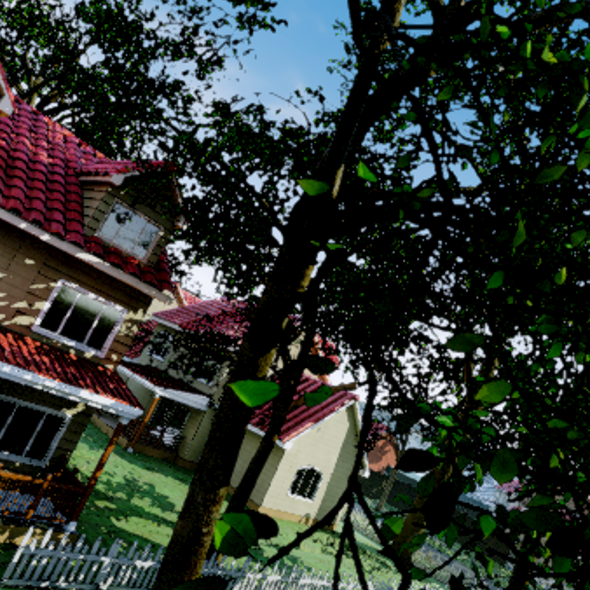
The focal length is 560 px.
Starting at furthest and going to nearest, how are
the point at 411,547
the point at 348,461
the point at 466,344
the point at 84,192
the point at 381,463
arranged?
1. the point at 381,463
2. the point at 348,461
3. the point at 84,192
4. the point at 411,547
5. the point at 466,344

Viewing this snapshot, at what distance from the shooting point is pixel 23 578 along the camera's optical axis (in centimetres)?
1098

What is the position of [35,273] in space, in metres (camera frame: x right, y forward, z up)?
(-6.09, 13.64, 0.53)

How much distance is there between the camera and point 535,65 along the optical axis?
4335mm

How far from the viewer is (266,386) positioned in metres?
2.23

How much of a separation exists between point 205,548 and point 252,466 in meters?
6.95

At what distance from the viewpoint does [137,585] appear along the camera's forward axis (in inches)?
499

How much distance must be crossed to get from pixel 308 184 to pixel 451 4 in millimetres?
10428

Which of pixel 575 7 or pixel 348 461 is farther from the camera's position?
pixel 348 461

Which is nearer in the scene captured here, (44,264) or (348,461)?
(44,264)

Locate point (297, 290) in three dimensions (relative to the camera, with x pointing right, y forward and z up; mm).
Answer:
(81, 9552, 83)

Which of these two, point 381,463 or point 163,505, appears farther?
point 381,463

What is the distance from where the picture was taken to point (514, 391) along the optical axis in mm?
5947

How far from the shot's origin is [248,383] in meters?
2.24

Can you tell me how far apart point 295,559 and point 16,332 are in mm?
13057

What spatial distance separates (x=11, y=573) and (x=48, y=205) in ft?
26.2

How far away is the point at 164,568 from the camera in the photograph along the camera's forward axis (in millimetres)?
9451

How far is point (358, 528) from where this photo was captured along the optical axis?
109 ft

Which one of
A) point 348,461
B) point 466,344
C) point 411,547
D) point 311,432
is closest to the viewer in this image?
point 466,344

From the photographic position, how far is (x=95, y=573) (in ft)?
42.0

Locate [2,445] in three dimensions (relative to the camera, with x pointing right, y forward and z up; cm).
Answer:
(-693, 1389, -360)

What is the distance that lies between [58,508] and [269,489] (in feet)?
44.6

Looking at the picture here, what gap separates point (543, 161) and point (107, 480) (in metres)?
20.4
